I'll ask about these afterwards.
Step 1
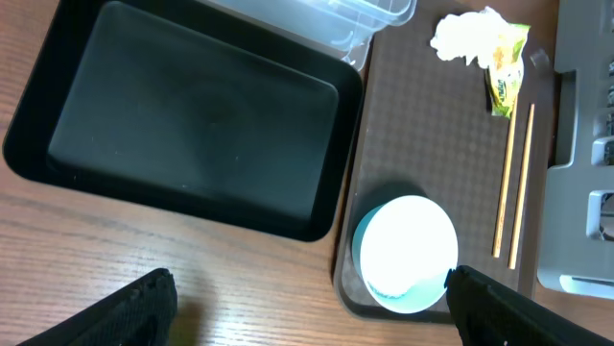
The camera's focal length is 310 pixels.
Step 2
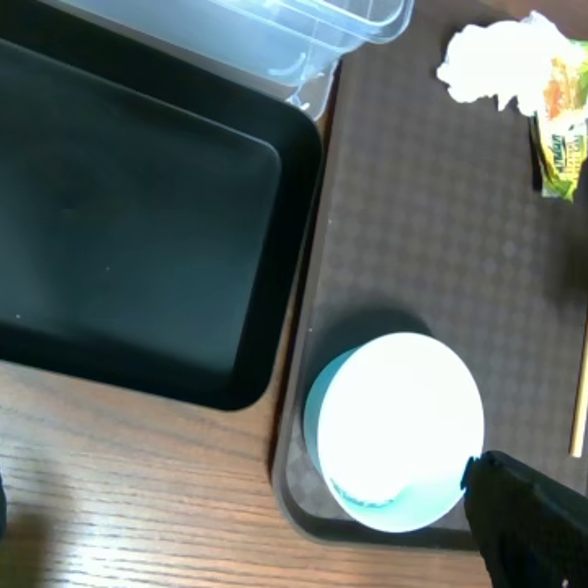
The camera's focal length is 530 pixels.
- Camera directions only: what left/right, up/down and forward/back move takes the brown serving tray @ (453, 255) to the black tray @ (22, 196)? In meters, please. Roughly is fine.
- 0.29 m to the left, then 0.03 m up, then 0.09 m back
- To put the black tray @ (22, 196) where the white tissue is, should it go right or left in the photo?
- right
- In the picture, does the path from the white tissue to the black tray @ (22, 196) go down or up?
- down
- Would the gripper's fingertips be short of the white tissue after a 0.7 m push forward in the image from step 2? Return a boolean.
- false
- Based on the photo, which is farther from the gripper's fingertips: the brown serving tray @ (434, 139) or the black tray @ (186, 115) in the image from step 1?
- the brown serving tray
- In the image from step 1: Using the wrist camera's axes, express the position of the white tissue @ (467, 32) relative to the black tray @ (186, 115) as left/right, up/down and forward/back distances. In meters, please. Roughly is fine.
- 0.32 m to the right, then 0.12 m up, then 0.09 m forward
